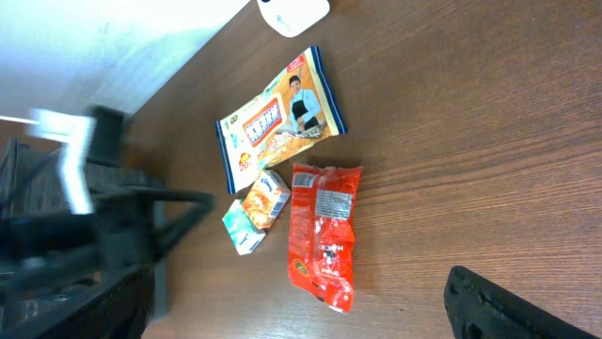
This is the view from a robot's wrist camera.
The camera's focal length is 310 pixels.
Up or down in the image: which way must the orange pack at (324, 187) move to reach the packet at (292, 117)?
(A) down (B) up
(B) up

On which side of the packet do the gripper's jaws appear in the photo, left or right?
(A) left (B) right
(B) right

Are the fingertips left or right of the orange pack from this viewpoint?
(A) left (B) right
(A) left

